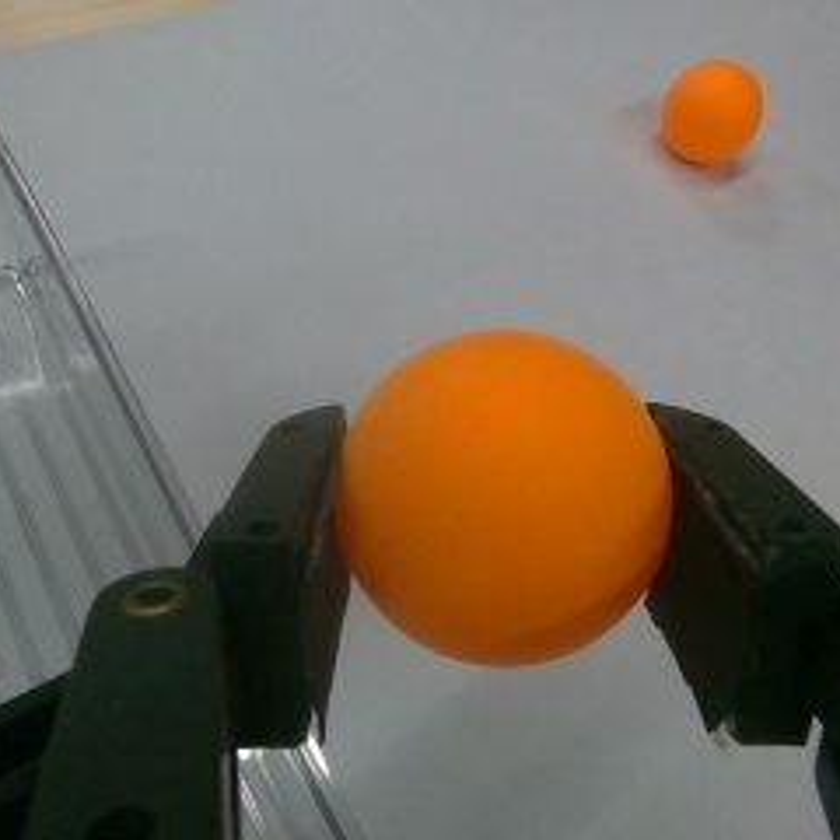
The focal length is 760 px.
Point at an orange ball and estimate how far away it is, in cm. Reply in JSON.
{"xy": [715, 99], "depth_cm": 29.8}
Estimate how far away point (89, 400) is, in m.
0.22
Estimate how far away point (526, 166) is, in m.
0.31
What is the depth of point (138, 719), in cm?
5.5
